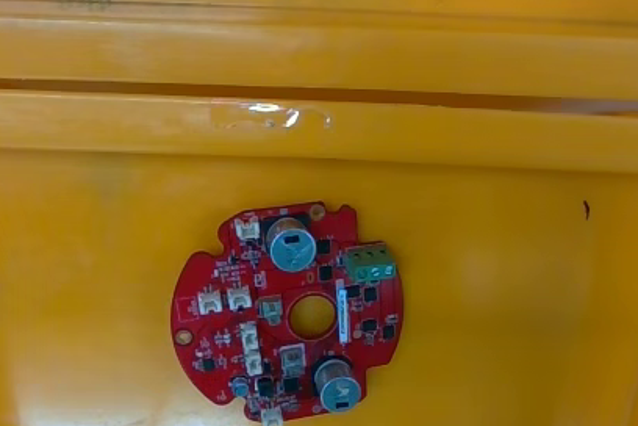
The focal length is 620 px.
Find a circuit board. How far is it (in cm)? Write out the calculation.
Position in the image: (233, 323)
Opposite edges: (174, 341), (400, 284)
Apparent size = sqrt((400 - 174)^2 + (341 - 284)^2) = 233 px
Real size ≈ 9.1 cm
Depth = focal length * real size / apparent size = 620 * 9.1 / 233 = 24.2 cm
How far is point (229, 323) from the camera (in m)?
0.237
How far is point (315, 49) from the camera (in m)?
0.152
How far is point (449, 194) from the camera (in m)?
0.235
